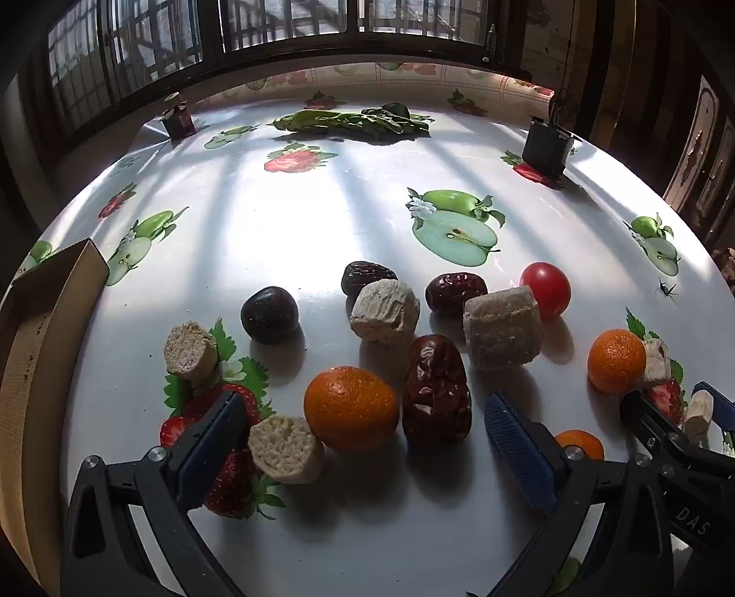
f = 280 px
For my lab report, what is the width of the orange located at (350, 409) (centimetres)? Just the number.
Answer: 3.1
In the actual world, the tan chunk located at (189, 351) is how far from the orange located at (350, 409) (centimetres)? Just the number.
Answer: 7.9
Which is closer to the camera if you compare the orange located at (350, 409) and the tan chunk located at (189, 351)?
Answer: orange
